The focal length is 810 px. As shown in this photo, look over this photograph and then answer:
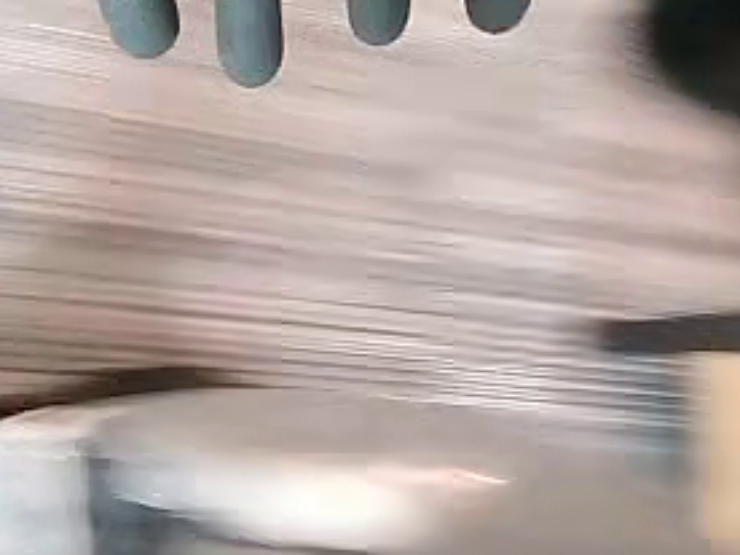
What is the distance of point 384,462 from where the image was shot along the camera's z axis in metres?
0.247

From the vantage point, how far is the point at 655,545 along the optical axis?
178 millimetres

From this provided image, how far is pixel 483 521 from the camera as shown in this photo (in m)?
0.194

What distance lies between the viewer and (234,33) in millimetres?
145

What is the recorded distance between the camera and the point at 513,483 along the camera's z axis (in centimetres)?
21.1

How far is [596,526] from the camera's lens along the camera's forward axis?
0.186 meters

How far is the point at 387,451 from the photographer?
0.252m

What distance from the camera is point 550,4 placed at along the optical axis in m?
0.558
